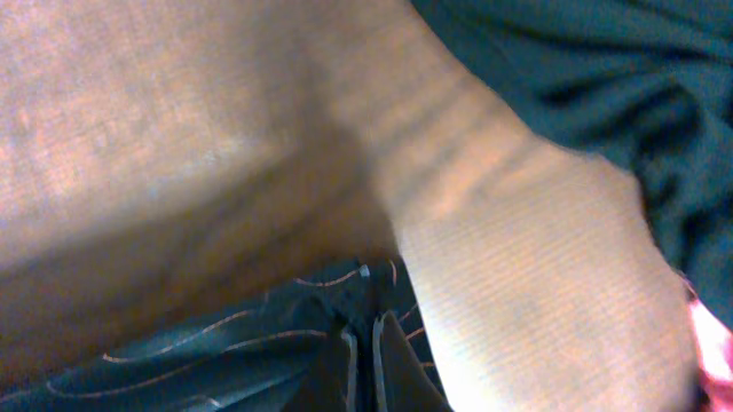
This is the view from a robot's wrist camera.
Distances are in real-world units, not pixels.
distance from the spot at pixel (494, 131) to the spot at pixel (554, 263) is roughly 77 mm
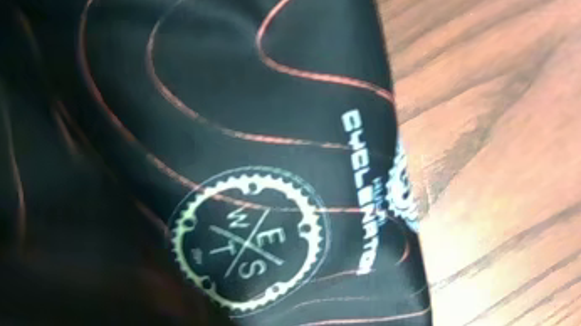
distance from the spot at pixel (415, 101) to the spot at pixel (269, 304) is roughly 82 mm
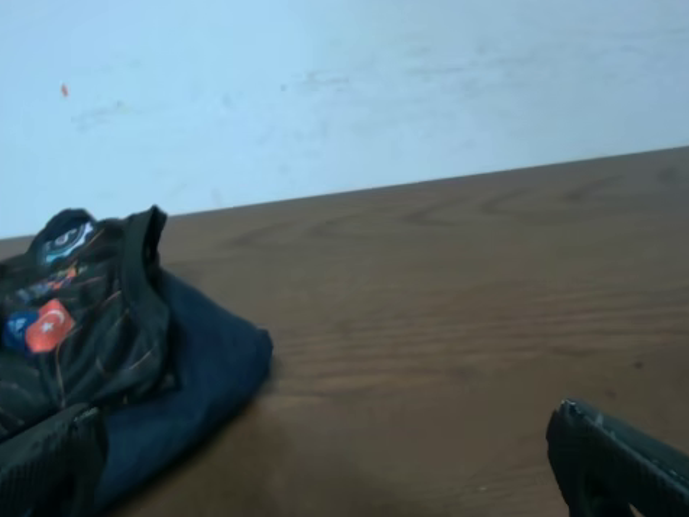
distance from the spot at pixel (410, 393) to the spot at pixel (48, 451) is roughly 271 mm
